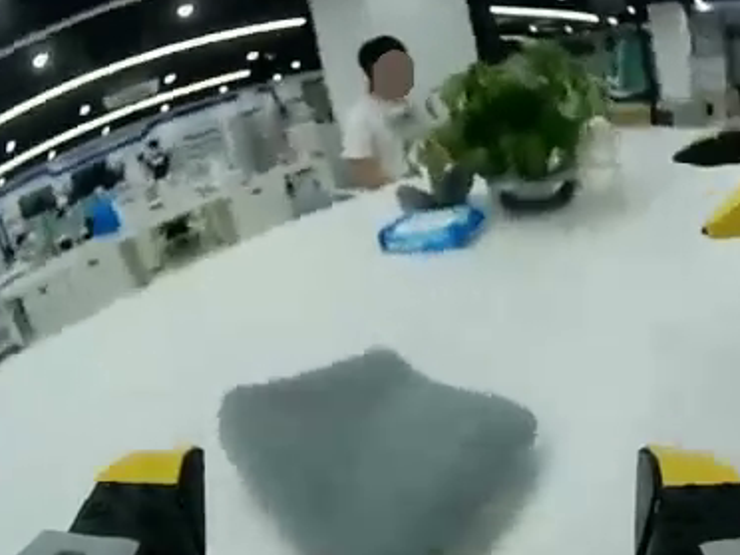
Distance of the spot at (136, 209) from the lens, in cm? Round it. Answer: approx. 284 cm
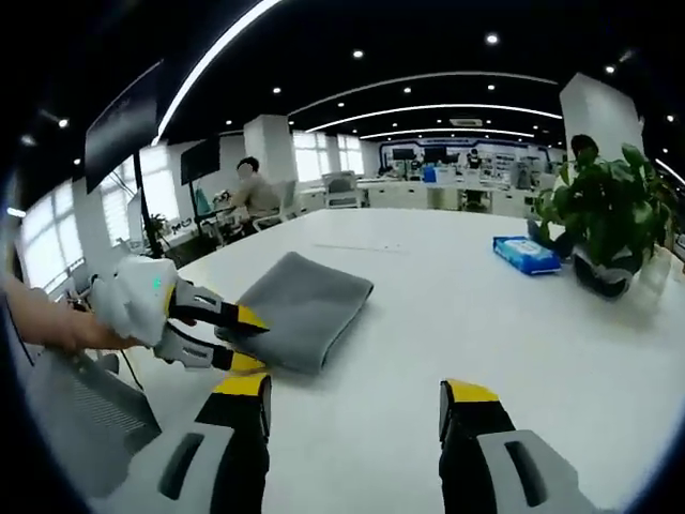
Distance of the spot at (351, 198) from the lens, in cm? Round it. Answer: approx. 284 cm
